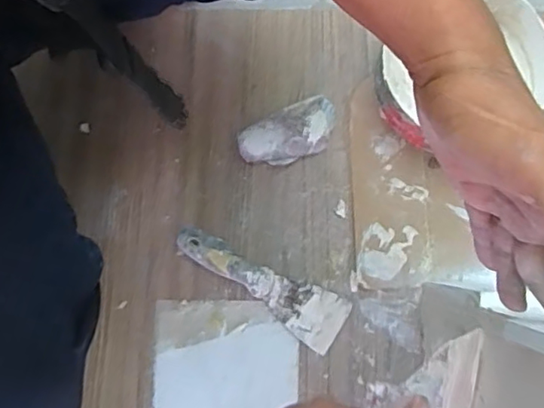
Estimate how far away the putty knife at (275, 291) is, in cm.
61.9
